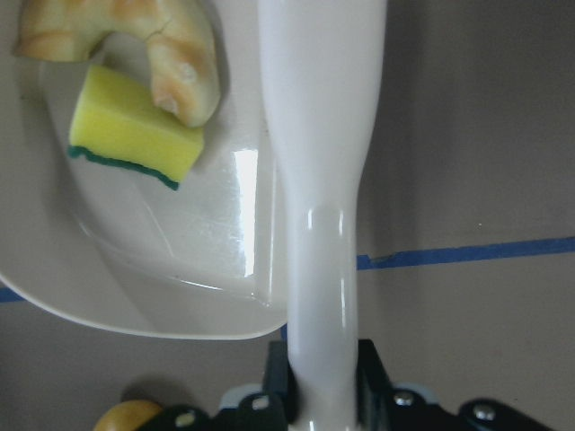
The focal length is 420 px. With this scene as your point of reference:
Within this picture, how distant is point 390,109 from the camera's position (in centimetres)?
24.2

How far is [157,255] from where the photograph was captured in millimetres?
258

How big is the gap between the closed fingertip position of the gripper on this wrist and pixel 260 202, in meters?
0.115

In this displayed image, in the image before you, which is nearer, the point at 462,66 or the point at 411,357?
the point at 462,66

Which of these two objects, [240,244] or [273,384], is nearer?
[273,384]

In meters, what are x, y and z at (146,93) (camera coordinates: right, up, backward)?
(-0.076, 0.062, -0.216)

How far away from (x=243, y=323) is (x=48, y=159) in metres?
0.150

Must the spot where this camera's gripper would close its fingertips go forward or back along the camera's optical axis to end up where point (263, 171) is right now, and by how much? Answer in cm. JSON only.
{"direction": "forward", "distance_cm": 8.5}

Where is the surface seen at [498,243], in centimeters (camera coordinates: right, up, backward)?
(12.9, -1.9, -26.0)

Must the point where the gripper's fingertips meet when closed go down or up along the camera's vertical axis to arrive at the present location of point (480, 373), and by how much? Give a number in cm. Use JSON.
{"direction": "down", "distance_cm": 5.0}

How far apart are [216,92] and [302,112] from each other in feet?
0.339

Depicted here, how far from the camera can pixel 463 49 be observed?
23.4 cm

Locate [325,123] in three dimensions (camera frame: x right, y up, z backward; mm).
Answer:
(10, 28, -131)

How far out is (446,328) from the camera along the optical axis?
274 mm

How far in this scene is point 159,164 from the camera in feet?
0.728

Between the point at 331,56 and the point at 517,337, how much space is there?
24.0cm

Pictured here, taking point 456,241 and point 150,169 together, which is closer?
point 150,169

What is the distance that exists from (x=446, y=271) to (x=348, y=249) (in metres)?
0.153

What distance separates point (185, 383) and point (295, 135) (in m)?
0.218

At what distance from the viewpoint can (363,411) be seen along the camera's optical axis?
5.50 inches

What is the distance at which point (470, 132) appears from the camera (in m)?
0.245

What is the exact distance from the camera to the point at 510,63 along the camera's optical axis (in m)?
0.236

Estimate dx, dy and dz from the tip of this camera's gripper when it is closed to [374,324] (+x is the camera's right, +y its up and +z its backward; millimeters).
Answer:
(43, -13, -113)

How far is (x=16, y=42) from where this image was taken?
0.719ft

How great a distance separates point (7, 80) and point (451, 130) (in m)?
0.250

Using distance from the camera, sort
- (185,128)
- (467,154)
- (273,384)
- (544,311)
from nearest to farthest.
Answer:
(273,384) → (185,128) → (467,154) → (544,311)

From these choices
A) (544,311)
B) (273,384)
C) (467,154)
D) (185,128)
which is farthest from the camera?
(544,311)
